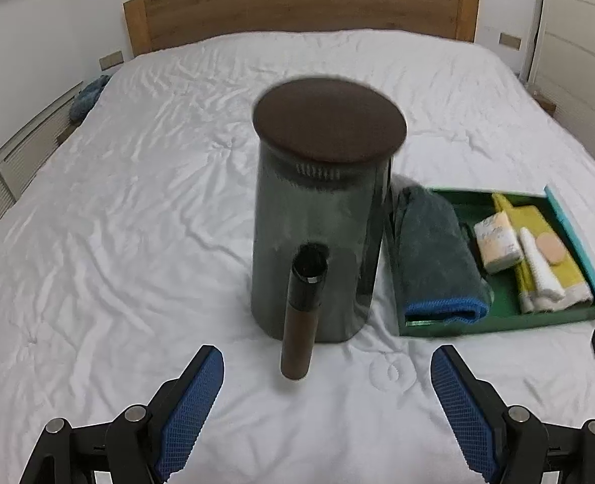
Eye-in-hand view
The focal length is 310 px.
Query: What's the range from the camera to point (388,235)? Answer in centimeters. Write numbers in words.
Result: Thirty-seven centimetres.
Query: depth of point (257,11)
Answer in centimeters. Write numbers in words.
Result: One hundred thirty centimetres.
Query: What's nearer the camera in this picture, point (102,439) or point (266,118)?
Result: Point (102,439).
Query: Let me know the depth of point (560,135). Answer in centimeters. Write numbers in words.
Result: Sixty-five centimetres.
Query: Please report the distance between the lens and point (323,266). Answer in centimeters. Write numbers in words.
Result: Eighteen centimetres.
